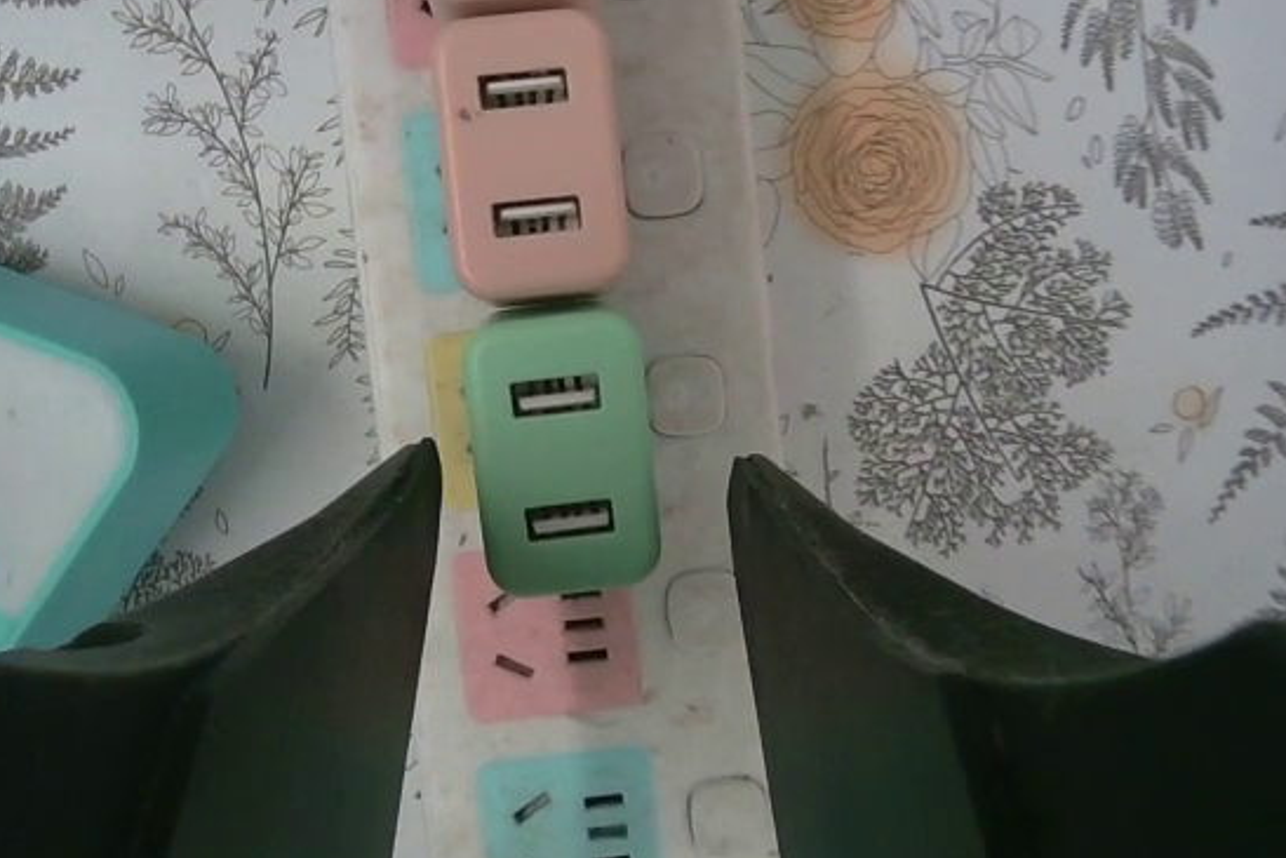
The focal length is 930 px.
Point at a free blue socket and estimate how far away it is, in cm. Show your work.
Location: (567, 828)
Opposite edges: (481, 844), (657, 826)
Span in the image = √((657 - 481)² + (844 - 826)²) = 177 px
Physical span ≈ 3.4 cm
Distance from the camera = focal length × physical span / span in the image = 930 × 3.4 / 177 = 17.9 cm
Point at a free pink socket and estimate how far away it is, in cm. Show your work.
Location: (551, 640)
Opposite edges: (459, 637), (633, 622)
Span in the image = √((633 - 459)² + (637 - 622)²) = 175 px
Physical span ≈ 3.4 cm
Distance from the camera = focal length × physical span / span in the image = 930 × 3.4 / 175 = 18.1 cm
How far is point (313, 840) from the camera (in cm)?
8.2
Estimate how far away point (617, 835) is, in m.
0.18
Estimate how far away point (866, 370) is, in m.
0.21
